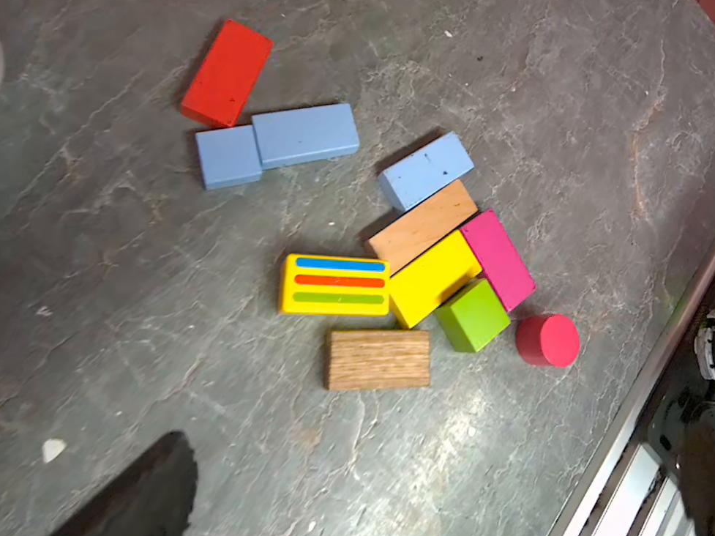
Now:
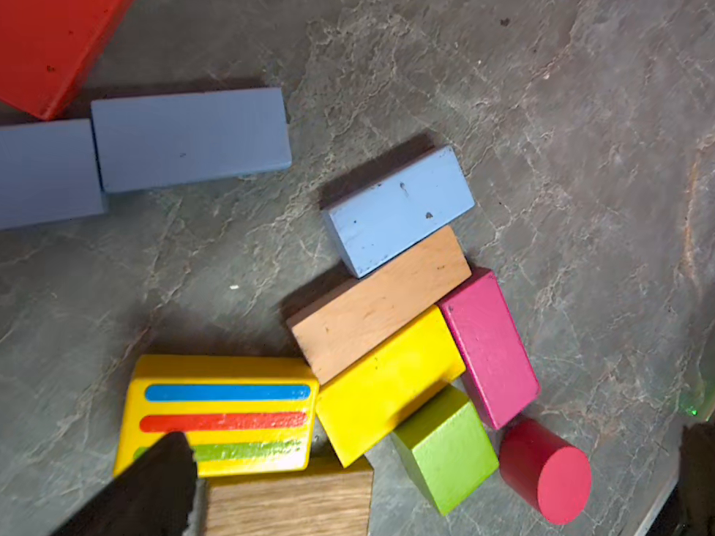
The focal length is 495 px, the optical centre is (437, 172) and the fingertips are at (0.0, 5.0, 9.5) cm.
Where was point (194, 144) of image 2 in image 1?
[305, 135]
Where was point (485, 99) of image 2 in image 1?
[473, 106]
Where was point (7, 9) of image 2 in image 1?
[210, 72]
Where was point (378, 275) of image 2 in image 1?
[418, 209]
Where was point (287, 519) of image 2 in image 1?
[378, 356]
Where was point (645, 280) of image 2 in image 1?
[608, 222]
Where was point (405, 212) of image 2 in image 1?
[429, 170]
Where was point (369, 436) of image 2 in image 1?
[424, 309]
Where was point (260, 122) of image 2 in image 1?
[339, 121]
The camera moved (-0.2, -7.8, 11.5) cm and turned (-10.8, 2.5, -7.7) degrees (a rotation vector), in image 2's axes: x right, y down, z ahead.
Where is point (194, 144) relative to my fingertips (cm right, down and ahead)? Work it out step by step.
In image 1: (305, 135)
Lens distortion: small
Without the rotation = (305, 135) rotated by (10.8, -2.5, 7.7) degrees = (289, 18)
Parallax in y = 18 - 144 = -126 px
Pixels from centre = 18 - 172 = -154 px
Depth = (focal length * move down - pixels from centre * move ahead) / parallax = (495 * (-7.8) - (-154) * 11.5) / (-126) = (-3861 - (-1771)) / (-126) = -2090 / (-126) = 16.6 cm
Right of the camera = (x - centre x) * depth / focal length = (194 - 437) * 16.6 / 495 = -8.1 cm
Down from the camera = (y - centre y) * depth / focal length = (144 - 172) * 16.6 / 495 = -0.9 cm
From the fingertips = (right, down, depth) - fingertips = (-8.1, -0.9, 16.6) - (0.0, 5.0, 9.5) = (-8.1, -5.9, 7.1) cm
If I closed now, would that point be between the fingertips? no
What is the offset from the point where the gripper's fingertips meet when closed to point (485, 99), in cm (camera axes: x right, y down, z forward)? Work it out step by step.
In image 1: (473, 106)
Lens distortion: small
Without the rotation = (473, 106) rotated by (10.8, -2.5, 7.7) degrees = (468, 12)
Parallax in y = 12 - 99 = -87 px
Pixels from centre = 12 - 172 = -160 px
Depth = (focal length * move down - pixels from centre * move ahead) / parallax = (495 * (-7.8) - (-160) * 11.5) / (-87) = (-3861 - (-1840)) / (-87) = -2021 / (-87) = 23.2 cm
Right of the camera: about 2.2 cm
Down from the camera: about -3.2 cm
From the fingertips = (right, down, depth) - fingertips = (2.2, -3.2, 23.2) - (0.0, 5.0, 9.5) = (2.2, -8.2, 13.7) cm
If I closed now, would that point be between the fingertips? no
